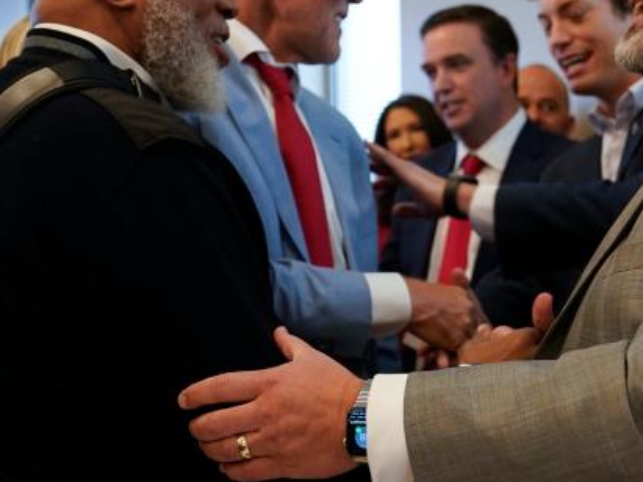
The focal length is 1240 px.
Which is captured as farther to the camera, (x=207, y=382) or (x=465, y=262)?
(x=465, y=262)

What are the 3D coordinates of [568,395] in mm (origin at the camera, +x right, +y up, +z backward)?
(252, -158, -1244)

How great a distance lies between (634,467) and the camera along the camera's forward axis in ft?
4.01

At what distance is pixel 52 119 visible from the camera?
1.37m

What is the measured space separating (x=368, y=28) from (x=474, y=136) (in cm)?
268

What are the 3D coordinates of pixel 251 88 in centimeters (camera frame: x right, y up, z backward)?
(-12, 26, -216)

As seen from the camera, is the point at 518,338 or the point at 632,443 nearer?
the point at 632,443

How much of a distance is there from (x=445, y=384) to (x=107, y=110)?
0.47m

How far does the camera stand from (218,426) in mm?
1262

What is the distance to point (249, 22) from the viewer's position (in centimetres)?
225

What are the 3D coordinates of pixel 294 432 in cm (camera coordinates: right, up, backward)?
(-3, -20, -129)

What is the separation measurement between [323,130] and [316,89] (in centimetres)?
493

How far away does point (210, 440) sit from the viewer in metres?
1.28

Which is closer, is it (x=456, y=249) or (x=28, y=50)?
(x=28, y=50)

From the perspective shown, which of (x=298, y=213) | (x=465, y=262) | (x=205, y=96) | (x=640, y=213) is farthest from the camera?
(x=465, y=262)

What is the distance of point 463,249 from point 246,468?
2517mm

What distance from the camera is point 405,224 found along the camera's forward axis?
405cm

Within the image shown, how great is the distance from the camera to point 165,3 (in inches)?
65.3

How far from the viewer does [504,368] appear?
1286 millimetres

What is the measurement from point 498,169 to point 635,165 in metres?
1.18

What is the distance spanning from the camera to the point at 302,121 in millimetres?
2217

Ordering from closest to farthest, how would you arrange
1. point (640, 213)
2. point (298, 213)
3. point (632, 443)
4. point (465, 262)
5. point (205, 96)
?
1. point (632, 443)
2. point (640, 213)
3. point (205, 96)
4. point (298, 213)
5. point (465, 262)
